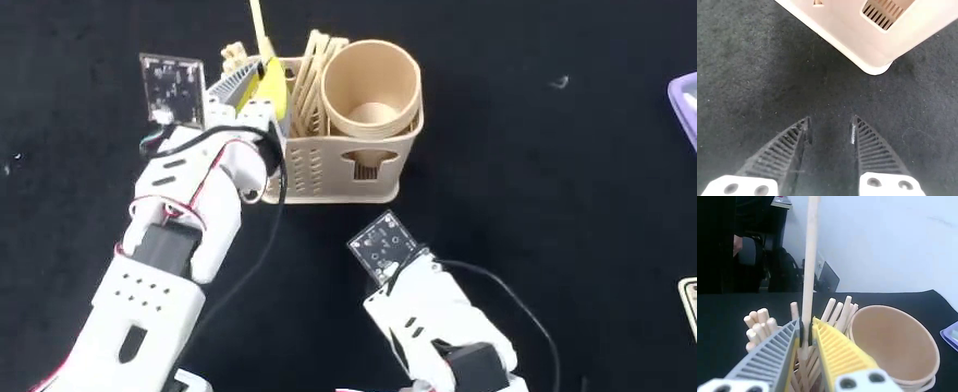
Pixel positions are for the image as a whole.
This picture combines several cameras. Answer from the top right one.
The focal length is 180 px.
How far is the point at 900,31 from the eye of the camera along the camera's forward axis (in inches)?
5.42

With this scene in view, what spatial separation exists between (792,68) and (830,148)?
0.251ft

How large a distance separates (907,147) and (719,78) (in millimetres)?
172

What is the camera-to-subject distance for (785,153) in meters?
0.100

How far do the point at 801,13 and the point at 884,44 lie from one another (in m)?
0.082

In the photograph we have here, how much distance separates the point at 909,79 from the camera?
0.187 m

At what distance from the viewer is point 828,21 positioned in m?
0.170

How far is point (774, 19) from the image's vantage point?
6.77 inches

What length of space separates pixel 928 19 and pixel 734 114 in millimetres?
153

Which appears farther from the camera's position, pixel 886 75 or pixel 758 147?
pixel 886 75

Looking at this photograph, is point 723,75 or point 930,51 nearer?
point 723,75

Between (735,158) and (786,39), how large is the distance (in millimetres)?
108

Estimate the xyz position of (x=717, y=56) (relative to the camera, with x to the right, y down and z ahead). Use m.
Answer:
(-0.088, -0.032, 0.153)

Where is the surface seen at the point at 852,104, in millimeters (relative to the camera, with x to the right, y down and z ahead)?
(24, 8, 167)

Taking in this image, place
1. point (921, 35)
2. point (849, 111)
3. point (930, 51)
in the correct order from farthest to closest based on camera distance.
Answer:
point (930, 51)
point (849, 111)
point (921, 35)

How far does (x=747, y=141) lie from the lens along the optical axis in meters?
0.142

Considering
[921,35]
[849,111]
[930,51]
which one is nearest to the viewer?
[921,35]

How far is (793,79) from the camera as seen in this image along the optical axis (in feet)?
0.530

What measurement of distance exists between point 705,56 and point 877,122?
156 mm

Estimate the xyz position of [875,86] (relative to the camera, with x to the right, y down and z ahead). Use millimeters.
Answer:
(48, -9, 177)

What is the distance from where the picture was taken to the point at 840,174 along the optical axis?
15.0 centimetres

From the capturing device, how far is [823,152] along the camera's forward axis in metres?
0.152

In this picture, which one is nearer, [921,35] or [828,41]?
[921,35]
